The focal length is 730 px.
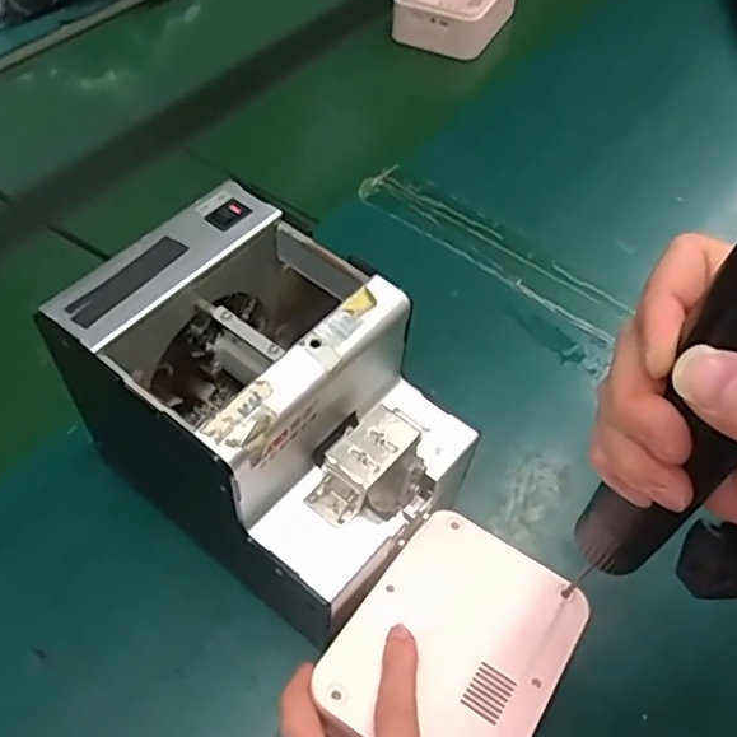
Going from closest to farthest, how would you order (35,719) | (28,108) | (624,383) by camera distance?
(624,383), (35,719), (28,108)

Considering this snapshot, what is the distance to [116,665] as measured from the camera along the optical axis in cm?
38.5

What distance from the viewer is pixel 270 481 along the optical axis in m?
0.355

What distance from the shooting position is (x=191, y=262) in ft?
1.166

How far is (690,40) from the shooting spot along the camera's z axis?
77.4cm

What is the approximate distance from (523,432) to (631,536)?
0.191 metres

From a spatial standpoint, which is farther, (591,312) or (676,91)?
(676,91)

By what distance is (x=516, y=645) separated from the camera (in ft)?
1.143

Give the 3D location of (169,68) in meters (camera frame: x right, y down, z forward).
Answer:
(-0.236, -0.356, 0.898)

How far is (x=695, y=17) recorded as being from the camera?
79.2cm

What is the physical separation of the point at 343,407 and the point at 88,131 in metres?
0.677

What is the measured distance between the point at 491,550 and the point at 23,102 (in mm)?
748

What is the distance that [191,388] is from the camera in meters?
0.432

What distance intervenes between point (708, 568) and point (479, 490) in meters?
0.160

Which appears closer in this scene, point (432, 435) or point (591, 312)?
point (432, 435)

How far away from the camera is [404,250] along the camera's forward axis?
58.1cm

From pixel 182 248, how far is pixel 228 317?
0.133 feet

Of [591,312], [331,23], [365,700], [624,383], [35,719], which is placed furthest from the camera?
[331,23]

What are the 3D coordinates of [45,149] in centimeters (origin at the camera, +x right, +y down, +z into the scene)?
(-37.3, -25.1, 86.7)

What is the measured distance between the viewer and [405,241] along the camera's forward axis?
0.585 meters

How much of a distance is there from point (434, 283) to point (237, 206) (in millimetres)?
217

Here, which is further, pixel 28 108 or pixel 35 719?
pixel 28 108

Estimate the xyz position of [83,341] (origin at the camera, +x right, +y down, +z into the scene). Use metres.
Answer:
(-0.125, -0.011, 0.323)
